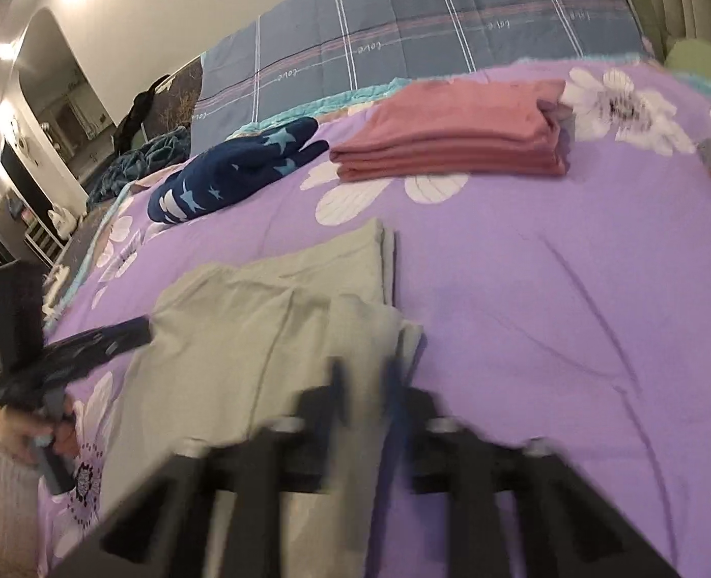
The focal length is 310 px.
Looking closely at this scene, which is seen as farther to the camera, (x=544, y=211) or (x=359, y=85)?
(x=359, y=85)

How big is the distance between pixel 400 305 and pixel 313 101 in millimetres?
773

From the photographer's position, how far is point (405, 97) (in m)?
0.311

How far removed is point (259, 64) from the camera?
0.759 metres

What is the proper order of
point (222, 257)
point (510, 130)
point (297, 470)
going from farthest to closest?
point (222, 257)
point (510, 130)
point (297, 470)

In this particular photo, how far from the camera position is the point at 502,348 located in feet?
0.401

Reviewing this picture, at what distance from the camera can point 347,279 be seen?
17.8 cm

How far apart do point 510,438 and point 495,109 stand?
24.3 centimetres

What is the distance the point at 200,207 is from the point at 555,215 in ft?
1.461

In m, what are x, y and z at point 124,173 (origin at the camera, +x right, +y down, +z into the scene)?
(-0.898, -0.442, 0.903)

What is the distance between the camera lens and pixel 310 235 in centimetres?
23.3

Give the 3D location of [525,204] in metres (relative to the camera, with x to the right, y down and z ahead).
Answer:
(0.105, -0.052, 0.168)

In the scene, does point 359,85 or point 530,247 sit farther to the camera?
point 359,85

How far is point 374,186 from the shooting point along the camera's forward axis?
24.0cm

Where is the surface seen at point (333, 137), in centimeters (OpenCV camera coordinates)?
(-3.9, -25.9, 49.2)

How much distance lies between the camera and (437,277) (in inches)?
6.31

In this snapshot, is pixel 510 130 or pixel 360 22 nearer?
pixel 510 130

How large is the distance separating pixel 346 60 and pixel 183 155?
69.2 centimetres

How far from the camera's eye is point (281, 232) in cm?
25.3

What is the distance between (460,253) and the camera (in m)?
0.164

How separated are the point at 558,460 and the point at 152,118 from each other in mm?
1577

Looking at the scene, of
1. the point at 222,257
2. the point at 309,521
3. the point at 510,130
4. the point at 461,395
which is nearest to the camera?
the point at 309,521

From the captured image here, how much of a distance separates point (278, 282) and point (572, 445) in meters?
0.190
